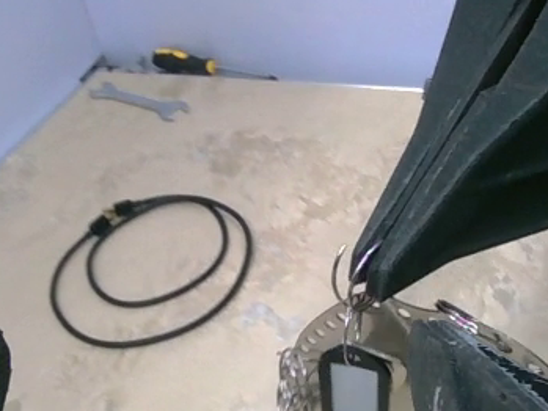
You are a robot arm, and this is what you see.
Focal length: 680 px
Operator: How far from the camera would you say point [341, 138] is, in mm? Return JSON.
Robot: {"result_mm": 725}
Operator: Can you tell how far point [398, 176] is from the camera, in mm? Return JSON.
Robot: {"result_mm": 181}
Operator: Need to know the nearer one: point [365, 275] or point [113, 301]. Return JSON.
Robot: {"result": "point [365, 275]"}
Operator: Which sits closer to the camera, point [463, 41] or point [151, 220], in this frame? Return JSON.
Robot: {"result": "point [463, 41]"}
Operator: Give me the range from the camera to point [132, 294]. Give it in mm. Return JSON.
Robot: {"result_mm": 604}
